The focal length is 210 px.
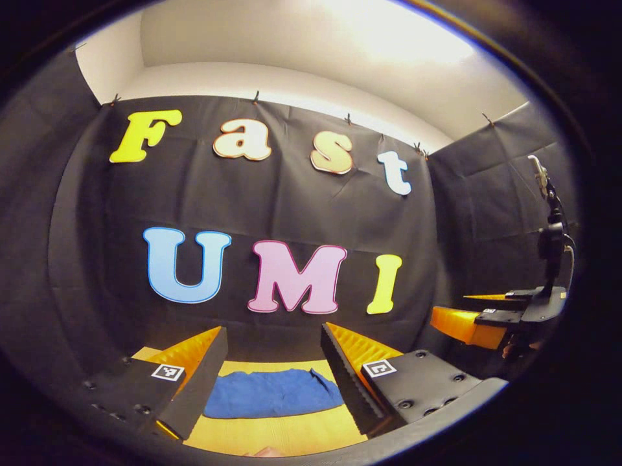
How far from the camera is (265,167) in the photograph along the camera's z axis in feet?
2.480

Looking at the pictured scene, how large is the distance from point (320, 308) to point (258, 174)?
2.094ft

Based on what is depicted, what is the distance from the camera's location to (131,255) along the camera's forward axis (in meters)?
0.576

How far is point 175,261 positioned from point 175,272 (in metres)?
0.045

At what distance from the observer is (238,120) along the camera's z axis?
741 mm

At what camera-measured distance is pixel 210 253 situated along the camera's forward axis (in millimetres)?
678

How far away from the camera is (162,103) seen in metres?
0.612

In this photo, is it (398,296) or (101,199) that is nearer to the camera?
(101,199)

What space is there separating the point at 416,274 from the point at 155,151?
1353 millimetres

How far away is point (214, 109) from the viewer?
0.706m

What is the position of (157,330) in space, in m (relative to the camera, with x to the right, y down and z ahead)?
(-0.603, 0.464, 0.585)

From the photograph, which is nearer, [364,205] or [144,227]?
[144,227]

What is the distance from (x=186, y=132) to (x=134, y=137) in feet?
0.873

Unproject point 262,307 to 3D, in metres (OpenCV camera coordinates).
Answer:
(-0.174, 0.324, 0.724)

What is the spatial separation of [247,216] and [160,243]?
0.359m

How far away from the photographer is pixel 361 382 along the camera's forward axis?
2.57 inches

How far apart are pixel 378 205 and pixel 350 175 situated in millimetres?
188

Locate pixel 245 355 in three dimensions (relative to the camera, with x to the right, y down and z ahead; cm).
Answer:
(-24.8, 59.5, 70.4)

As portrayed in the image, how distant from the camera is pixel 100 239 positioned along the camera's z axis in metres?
0.526

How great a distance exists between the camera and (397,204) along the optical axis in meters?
0.921
